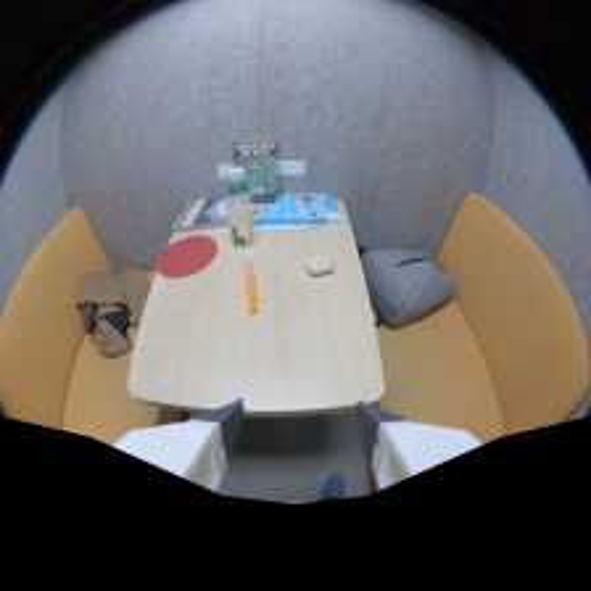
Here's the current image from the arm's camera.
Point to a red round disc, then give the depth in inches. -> (186, 257), 21.5 in
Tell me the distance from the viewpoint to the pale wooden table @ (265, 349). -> 15.0 in.
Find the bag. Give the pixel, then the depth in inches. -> (106, 315), 25.7 in
